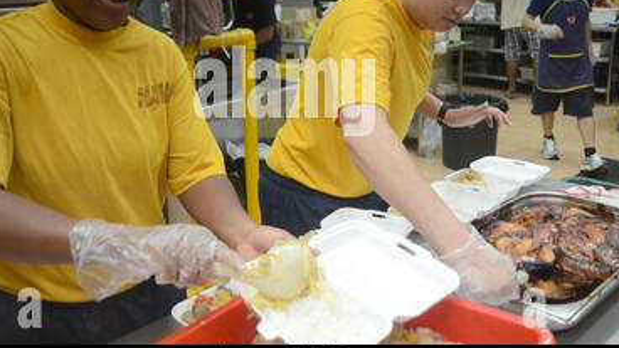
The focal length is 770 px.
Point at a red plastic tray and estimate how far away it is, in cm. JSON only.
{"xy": [434, 318], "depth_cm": 104.7}
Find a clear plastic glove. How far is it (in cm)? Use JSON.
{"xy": [143, 256], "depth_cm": 96.1}
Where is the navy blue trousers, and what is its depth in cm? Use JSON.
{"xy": [66, 316], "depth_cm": 113.9}
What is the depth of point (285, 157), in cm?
152.8
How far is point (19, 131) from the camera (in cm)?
106.5
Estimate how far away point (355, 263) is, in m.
1.082
